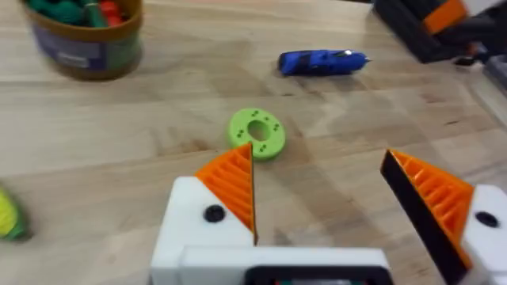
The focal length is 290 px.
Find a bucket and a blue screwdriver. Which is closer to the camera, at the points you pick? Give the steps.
Bucket: at (83, 36), depth ≈ 33.4 cm
Blue screwdriver: at (322, 61), depth ≈ 55.4 cm
Compare the depths: 33.4 < 55.4
Answer: bucket
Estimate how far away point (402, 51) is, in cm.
75.6
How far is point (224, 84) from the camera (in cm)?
48.7
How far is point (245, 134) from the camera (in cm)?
42.2
